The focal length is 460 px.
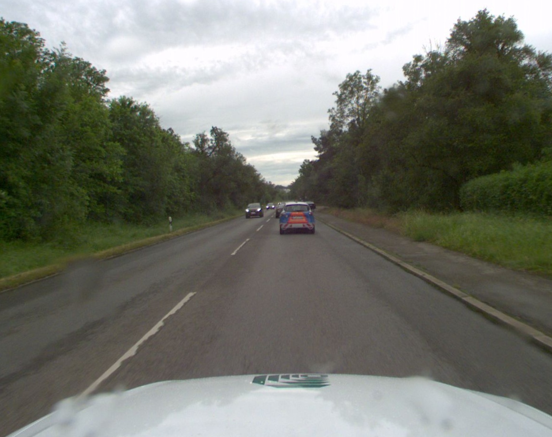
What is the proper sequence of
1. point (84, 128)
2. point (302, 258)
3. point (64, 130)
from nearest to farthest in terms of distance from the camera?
point (302, 258)
point (64, 130)
point (84, 128)

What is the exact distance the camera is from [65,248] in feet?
55.0

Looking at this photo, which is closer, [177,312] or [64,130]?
[177,312]

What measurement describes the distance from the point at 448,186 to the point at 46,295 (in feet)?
80.1

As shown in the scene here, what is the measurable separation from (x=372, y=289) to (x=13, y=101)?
47.0 ft

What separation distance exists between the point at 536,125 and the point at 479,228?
10.5 metres

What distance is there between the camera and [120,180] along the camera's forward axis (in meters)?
26.2

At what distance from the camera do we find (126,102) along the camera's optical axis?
33.0m

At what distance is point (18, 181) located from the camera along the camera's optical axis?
16652 millimetres

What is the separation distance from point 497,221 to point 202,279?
9.97 metres

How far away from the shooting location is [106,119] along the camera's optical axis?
26.1 metres

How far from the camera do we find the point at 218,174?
56541 mm

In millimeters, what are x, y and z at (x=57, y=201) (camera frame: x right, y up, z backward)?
(-8557, 693, -18204)

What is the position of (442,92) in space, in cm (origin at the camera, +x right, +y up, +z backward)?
(810, 606, -2210)

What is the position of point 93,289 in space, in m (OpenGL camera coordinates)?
(-3.64, -1.39, -9.35)

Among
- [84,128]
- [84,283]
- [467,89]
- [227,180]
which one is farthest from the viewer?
[227,180]

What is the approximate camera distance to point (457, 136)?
85.1ft

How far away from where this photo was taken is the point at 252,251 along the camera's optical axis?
47.5 feet

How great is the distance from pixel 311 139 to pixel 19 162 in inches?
1889

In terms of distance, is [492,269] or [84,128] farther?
[84,128]

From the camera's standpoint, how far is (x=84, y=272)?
1234 cm

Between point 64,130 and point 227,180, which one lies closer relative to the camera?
point 64,130

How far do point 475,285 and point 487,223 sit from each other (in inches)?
304
